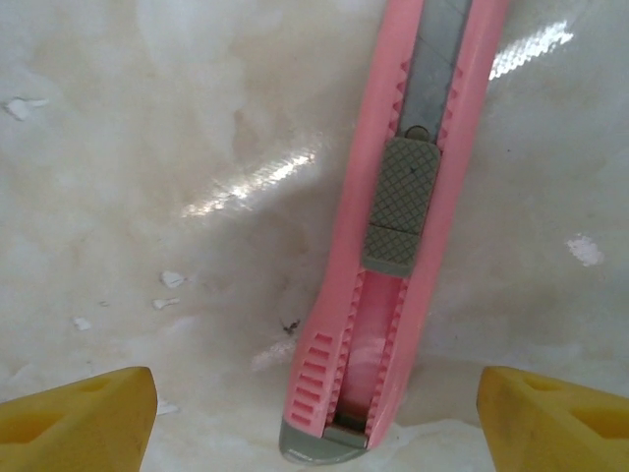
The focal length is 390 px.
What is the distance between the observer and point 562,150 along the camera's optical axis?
0.309 feet

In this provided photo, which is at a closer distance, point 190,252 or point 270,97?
point 270,97

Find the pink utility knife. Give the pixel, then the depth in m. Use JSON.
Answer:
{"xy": [393, 246], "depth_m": 0.095}

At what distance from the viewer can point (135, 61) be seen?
11.0 cm

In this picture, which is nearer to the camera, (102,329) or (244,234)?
(244,234)

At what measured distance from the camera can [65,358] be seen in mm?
155

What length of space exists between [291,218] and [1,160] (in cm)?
10.4

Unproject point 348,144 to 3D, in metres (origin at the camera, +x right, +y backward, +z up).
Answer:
(0.009, -0.105, 0.026)

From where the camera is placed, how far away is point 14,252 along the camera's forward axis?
0.469 ft

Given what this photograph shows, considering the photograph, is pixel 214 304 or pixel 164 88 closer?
pixel 164 88

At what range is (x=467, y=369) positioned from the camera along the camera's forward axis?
0.118 m

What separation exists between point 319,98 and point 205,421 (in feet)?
0.411

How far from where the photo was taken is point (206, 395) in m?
0.145

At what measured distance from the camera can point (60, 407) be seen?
72 millimetres

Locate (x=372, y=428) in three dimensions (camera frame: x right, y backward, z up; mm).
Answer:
(18, -116, -57)

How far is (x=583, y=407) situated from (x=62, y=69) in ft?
0.517

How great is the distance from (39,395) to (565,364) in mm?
132

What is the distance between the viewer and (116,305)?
0.140 metres
